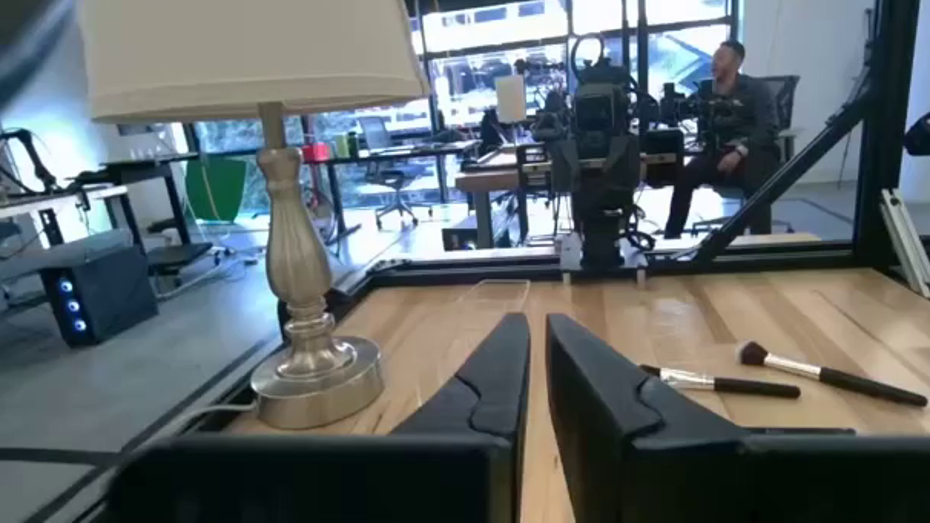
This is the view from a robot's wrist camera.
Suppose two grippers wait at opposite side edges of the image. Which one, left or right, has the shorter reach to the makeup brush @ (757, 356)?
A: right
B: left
A
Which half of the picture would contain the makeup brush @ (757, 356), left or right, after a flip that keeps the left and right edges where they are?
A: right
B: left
A
